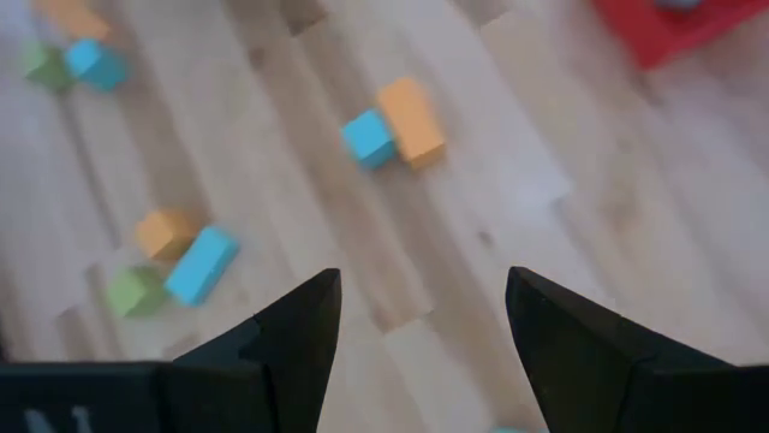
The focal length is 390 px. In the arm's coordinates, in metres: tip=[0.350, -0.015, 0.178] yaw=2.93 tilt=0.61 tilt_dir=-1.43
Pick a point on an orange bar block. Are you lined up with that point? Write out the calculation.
Orange bar block: pixel (401, 98)
Going straight down, the gripper lands at: (462, 296)
Error right in the picture ≈ -0.037 m
Error up in the picture ≈ 0.142 m
Picture right, in the arm's axes = (cos(yaw), sin(yaw)) = (cos(2.93), sin(2.93)) = (-0.978, 0.210)
Picture up, in the arm's axes = (-sin(yaw), cos(yaw)) = (-0.210, -0.978)
Move = error right × picture right + error up × picture up = -0.037 × (-0.978, 0.210) + 0.142 × (-0.210, -0.978) = (0.006, -0.147) m
Target = tip + move = (0.350, -0.015) + (0.006, -0.147) = (0.356, -0.162) m
Length of the move = √(0.006² + (-0.147)²) = 0.147 m
Lined up (within 0.02 m)? 0.147 ≥ 0.02, so no
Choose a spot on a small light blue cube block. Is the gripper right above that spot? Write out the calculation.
Small light blue cube block: pixel (196, 274)
Going straight down, the gripper lands at: (462, 296)
Error right in the picture ≈ -0.207 m
Error up in the picture ≈ 0.017 m
Picture right, in the arm's axes = (cos(yaw), sin(yaw)) = (cos(2.93), sin(2.93)) = (-0.978, 0.210)
Picture up, in the arm's axes = (-sin(yaw), cos(yaw)) = (-0.210, -0.978)
Move = error right × picture right + error up × picture up = -0.207 × (-0.978, 0.210) + 0.017 × (-0.210, -0.978) = (0.199, -0.060) m
Target = tip + move = (0.350, -0.015) + (0.199, -0.060) = (0.549, -0.075) m
Length of the move = √(0.199² + (-0.060)²) = 0.208 m
Lined up (within 0.02 m)? 0.208 ≥ 0.02, so no
